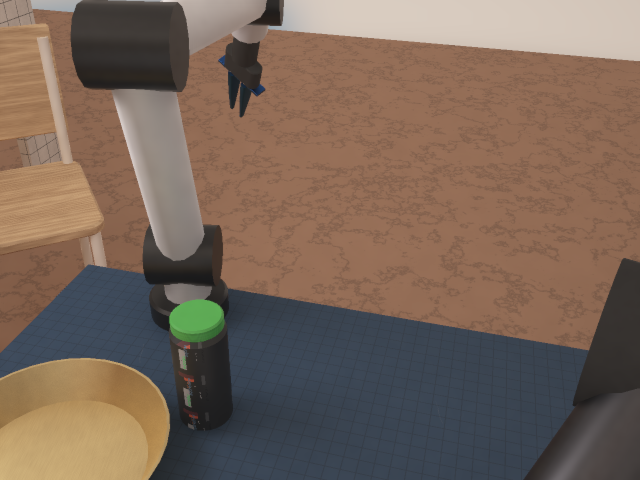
Say which is more distant from the camera: point x=624, y=307 or the jar at pixel x=201, y=364.
=> jar at pixel x=201, y=364
Which of the two, point x=140, y=243 or point x=554, y=57, is further from the camera?
=> point x=554, y=57
Which object lies further away from the lens, point x=114, y=337 or point x=177, y=334?
=> point x=114, y=337
If you measured straight from the jar at pixel x=201, y=364 to point x=114, y=337 with a ruler, what would you get? (in millimeters) Leave out the unit.
=> 241
